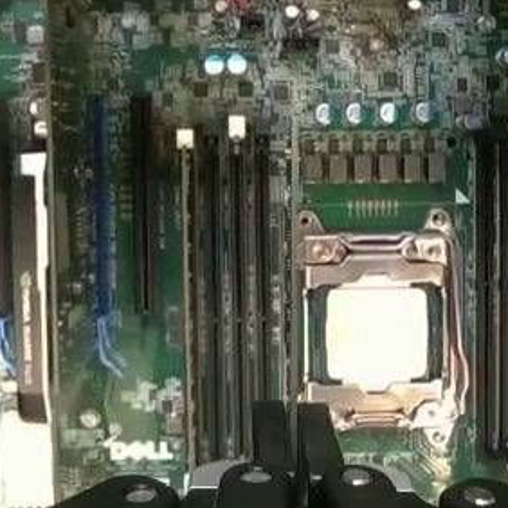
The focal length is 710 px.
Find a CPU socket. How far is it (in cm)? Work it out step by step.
Location: (384, 292)
Opposite edges: (380, 235), (388, 426)
Apparent size = √((388 − 380)² + (426 − 235)²) = 191 px
Physical size ≈ 8.1 cm
Distance = focal length × physical size ÷ apparent size = 710 × 8.1 ÷ 191 = 30.1 cm
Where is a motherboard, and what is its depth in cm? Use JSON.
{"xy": [116, 220], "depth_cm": 29.8}
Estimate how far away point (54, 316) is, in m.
0.228
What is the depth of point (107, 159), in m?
0.297
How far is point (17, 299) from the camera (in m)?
0.230
